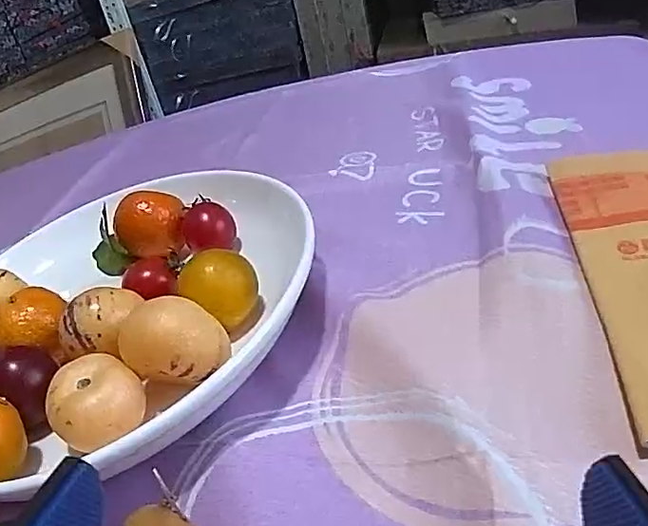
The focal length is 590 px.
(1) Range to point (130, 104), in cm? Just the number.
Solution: 132
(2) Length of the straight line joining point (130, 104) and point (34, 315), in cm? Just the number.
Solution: 117
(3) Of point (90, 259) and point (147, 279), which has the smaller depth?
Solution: point (147, 279)
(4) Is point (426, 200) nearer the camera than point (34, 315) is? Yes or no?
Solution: No
